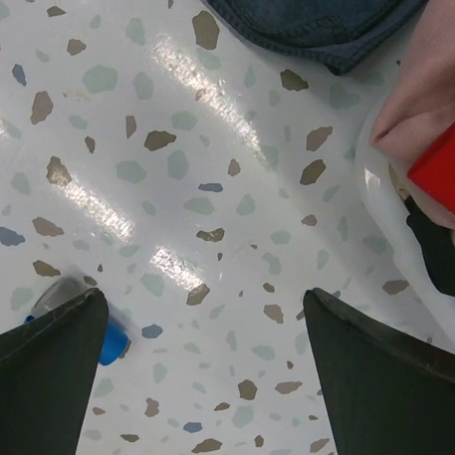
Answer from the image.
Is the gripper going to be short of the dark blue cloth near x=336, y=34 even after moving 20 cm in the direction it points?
no
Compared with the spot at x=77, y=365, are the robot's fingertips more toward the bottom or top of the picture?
top
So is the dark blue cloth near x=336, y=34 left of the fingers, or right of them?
right
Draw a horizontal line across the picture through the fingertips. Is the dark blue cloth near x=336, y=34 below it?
no
